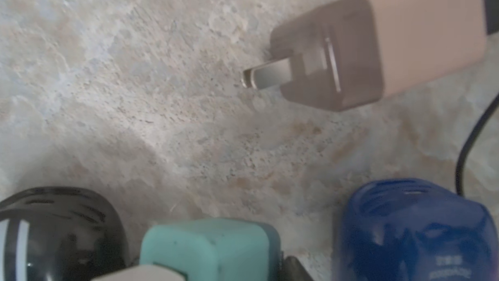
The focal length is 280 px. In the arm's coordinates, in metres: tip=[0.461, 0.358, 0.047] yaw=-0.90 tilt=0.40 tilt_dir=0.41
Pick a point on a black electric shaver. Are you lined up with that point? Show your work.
Black electric shaver: at (35, 259)
Where the gripper would land: (208, 235)
Error right in the picture ~ -0.052 m
Error up in the picture ~ 0.012 m, ignoring height (the point only appears below the landing spot because of the viewpoint)
Picture right, in the arm's axes = (cos(yaw), sin(yaw)) = (cos(-0.90), sin(-0.90)) = (0.622, -0.783)
Picture up, in the arm's axes = (-sin(yaw), cos(yaw)) = (0.783, 0.622)
Move = error right * picture right + error up * picture up = -0.052 * (0.622, -0.783) + 0.012 * (0.783, 0.622) = (-0.023, 0.048) m
New position = tip + move = (0.461, 0.358) + (-0.023, 0.048) = (0.438, 0.406) m
Distance to move = sqrt((-0.023)**2 + 0.048**2) = 0.053 m
Lined up (within 0.02 m)? 0.053 >= 0.02, so no
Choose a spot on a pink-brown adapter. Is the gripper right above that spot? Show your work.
Pink-brown adapter: at (385, 42)
Where the gripper would land: (208, 235)
Error right in the picture ~ 0.040 m
Error up in the picture ~ 0.069 m
Picture right, in the arm's axes = (cos(yaw), sin(yaw)) = (cos(-0.90), sin(-0.90)) = (0.622, -0.783)
Picture up, in the arm's axes = (-sin(yaw), cos(yaw)) = (0.783, 0.622)
Move = error right * picture right + error up * picture up = 0.040 * (0.622, -0.783) + 0.069 * (0.783, 0.622) = (0.079, 0.012) m
New position = tip + move = (0.461, 0.358) + (0.079, 0.012) = (0.540, 0.370) m
Distance to move = sqrt(0.079**2 + 0.012**2) = 0.080 m
Lined up (within 0.02 m)? 0.080 >= 0.02, so no
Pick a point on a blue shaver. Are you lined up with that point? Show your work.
Blue shaver: at (414, 256)
Where the gripper would land: (208, 235)
Error right in the picture ~ 0.065 m
Error up in the picture ~ 0.007 m, ignoring height (the point only appears below the landing spot because of the viewpoint)
Picture right, in the arm's axes = (cos(yaw), sin(yaw)) = (cos(-0.90), sin(-0.90)) = (0.622, -0.783)
Picture up, in the arm's axes = (-sin(yaw), cos(yaw)) = (0.783, 0.622)
Move = error right * picture right + error up * picture up = 0.065 * (0.622, -0.783) + 0.007 * (0.783, 0.622) = (0.046, -0.047) m
New position = tip + move = (0.461, 0.358) + (0.046, -0.047) = (0.507, 0.311) m
Distance to move = sqrt(0.046**2 + (-0.047)**2) = 0.066 m
Lined up (within 0.02 m)? 0.066 >= 0.02, so no
